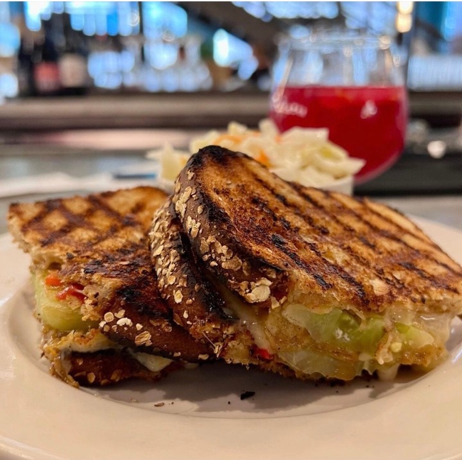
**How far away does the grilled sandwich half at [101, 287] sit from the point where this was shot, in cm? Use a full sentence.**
The grilled sandwich half at [101, 287] has a depth from the camera of 33.3 cm.

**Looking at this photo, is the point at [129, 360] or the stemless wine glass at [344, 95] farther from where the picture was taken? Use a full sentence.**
Of the point at [129, 360] and the stemless wine glass at [344, 95], the one with the larger depth is the stemless wine glass at [344, 95].

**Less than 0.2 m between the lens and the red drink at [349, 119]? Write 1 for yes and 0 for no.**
0

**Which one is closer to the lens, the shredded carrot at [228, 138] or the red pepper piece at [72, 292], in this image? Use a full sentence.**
Measured from the camera, the closer of the shredded carrot at [228, 138] and the red pepper piece at [72, 292] is the red pepper piece.

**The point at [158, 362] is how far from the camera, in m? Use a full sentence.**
From the viewpoint of this photo, the point at [158, 362] is 0.337 m away.

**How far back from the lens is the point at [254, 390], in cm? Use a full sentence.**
Measured from the camera, the point at [254, 390] is 33.8 cm away.

